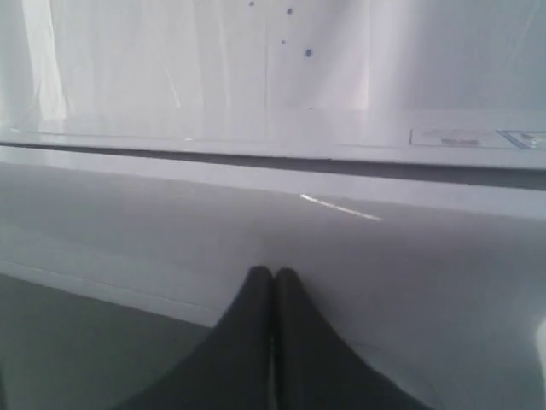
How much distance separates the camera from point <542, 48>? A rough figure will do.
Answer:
12 cm
